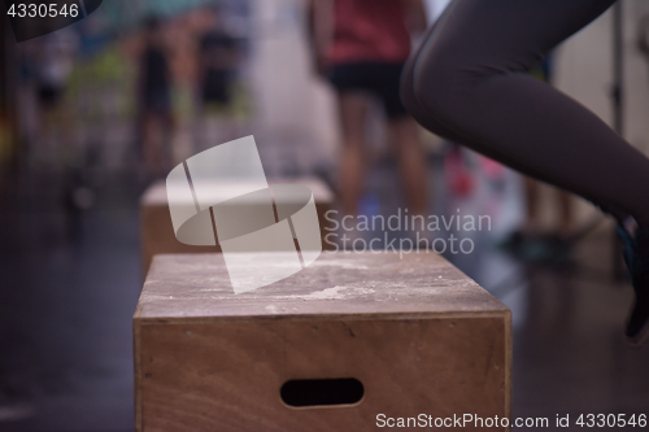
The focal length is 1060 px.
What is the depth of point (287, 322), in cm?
132.4
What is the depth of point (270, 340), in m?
1.326
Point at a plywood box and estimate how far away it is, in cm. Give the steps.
Position in the image: (318, 345)
Endpoints: (136, 348), (510, 343)
Span in pixels = sqrt((510 - 136)**2 + (348 - 343)**2) = 374 px
Physical span ~ 47.3 cm
Distance = focal length * physical span / span in pixels = 1060 * 47.3 / 374 = 134.1 cm
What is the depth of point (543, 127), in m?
1.423
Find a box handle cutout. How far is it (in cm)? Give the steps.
Position in the image: (322, 392)
Endpoints: (279, 393), (364, 389)
Span in pixels = sqrt((364 - 279)**2 + (393 - 389)**2) = 85 px
Physical span ~ 12.4 cm
Distance = focal length * physical span / span in pixels = 1060 * 12.4 / 85 = 154.6 cm
